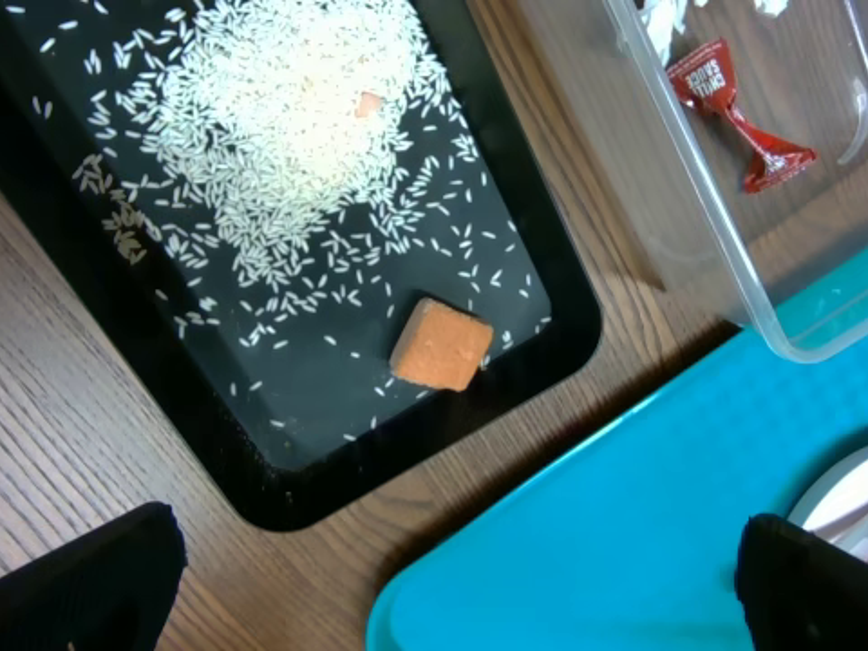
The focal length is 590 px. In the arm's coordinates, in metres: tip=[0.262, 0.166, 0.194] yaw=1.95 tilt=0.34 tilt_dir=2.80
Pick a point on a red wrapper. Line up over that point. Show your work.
Red wrapper: at (702, 75)
Spot straight below the gripper: (366, 315)
Error right in the image ≈ 0.160 m
Error up in the image ≈ 0.115 m
Image right, in the arm's axes = (cos(yaw), sin(yaw)) = (cos(1.95), sin(1.95)) = (-0.370, 0.929)
Image up, in the arm's axes = (-sin(yaw), cos(yaw)) = (-0.929, -0.370)
Move = error right * image right + error up * image up = 0.160 * (-0.370, 0.929) + 0.115 * (-0.929, -0.370) = (-0.166, 0.106) m
Goal = tip + move = (0.262, 0.166) + (-0.166, 0.106) = (0.096, 0.272) m
Length of the move = sqrt((-0.166)^2 + 0.106^2) = 0.197 m
Already lined up (within 0.02 m)? 0.197 >= 0.02, so no
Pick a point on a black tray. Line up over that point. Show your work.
Black tray: at (301, 442)
Spot straight below the gripper: (366, 315)
Error right in the image ≈ -0.034 m
Error up in the image ≈ -0.063 m
Image right, in the arm's axes = (cos(yaw), sin(yaw)) = (cos(1.95), sin(1.95)) = (-0.370, 0.929)
Image up, in the arm's axes = (-sin(yaw), cos(yaw)) = (-0.929, -0.370)
Move = error right * image right + error up * image up = -0.034 * (-0.370, 0.929) + (-0.063) * (-0.929, -0.370) = (0.071, -0.008) m
Goal = tip + move = (0.262, 0.166) + (0.071, -0.008) = (0.333, 0.158) m
Length of the move = sqrt(0.071^2 + (-0.008)^2) = 0.071 m
Already lined up (within 0.02 m)? 0.071 >= 0.02, so no
